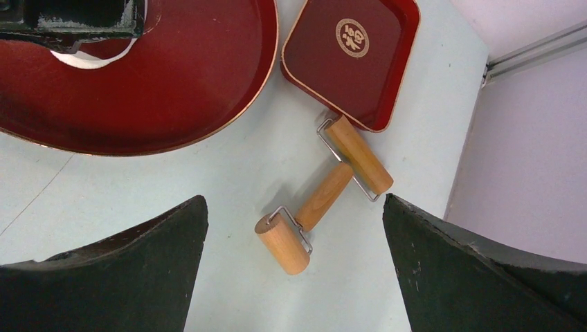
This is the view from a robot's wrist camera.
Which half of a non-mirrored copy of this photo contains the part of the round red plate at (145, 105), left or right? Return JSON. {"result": "left"}
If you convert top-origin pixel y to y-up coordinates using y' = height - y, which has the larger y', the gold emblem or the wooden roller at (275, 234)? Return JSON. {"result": "the gold emblem"}
